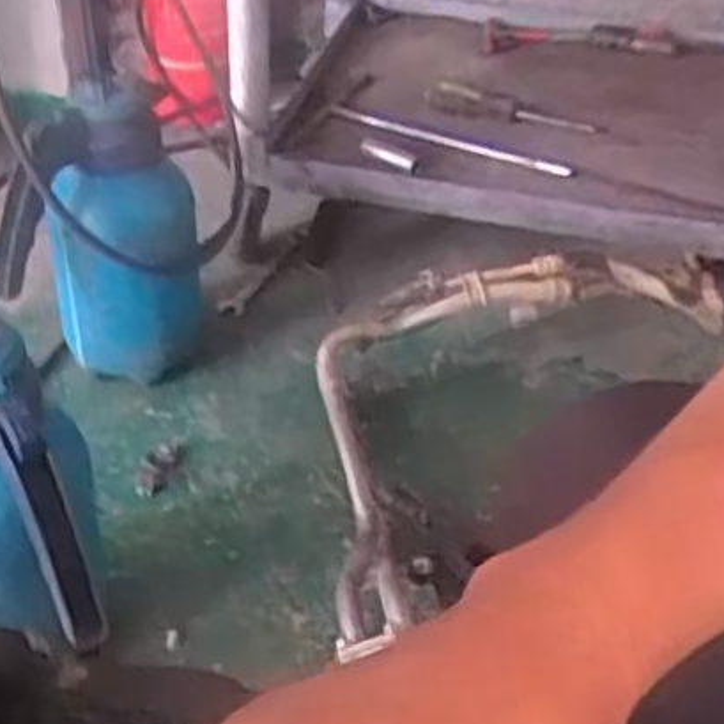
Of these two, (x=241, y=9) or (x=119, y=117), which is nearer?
(x=119, y=117)

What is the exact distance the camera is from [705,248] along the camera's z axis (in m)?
1.117

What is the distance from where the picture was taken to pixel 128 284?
0.973 meters

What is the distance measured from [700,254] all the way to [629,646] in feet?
2.987

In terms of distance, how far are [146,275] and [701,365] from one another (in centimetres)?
56.2

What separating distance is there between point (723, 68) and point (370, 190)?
0.502m

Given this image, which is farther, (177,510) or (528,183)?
(528,183)

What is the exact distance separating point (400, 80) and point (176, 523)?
1.954ft

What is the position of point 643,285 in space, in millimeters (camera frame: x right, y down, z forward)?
(249, -69, 1035)

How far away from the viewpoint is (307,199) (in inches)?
48.00

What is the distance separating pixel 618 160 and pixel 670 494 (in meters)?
0.950

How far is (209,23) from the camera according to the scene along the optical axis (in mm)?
1333

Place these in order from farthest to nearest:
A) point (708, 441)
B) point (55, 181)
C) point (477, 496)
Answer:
point (477, 496) > point (55, 181) > point (708, 441)

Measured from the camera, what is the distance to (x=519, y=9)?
4.867 feet

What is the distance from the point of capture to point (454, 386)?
1088mm

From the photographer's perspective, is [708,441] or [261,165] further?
[261,165]

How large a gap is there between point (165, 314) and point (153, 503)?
17.0cm

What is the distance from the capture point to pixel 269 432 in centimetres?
102.5

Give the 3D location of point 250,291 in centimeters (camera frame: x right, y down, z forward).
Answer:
(-11.5, -7.3, 115.8)

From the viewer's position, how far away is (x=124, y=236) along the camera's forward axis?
0.942m

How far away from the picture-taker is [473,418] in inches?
41.96

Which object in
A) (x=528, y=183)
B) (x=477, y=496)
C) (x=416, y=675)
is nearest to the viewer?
(x=416, y=675)

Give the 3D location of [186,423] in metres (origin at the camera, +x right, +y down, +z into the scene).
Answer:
(-0.160, 0.056, 1.022)
